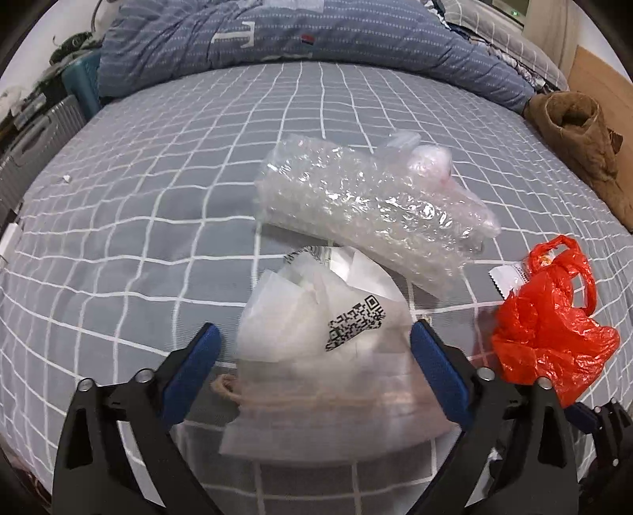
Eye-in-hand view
pixel (251, 424) depth value (mm) = 84
pixel (411, 189) depth (mm) = 127
pixel (219, 323) depth estimate (mm) = 129
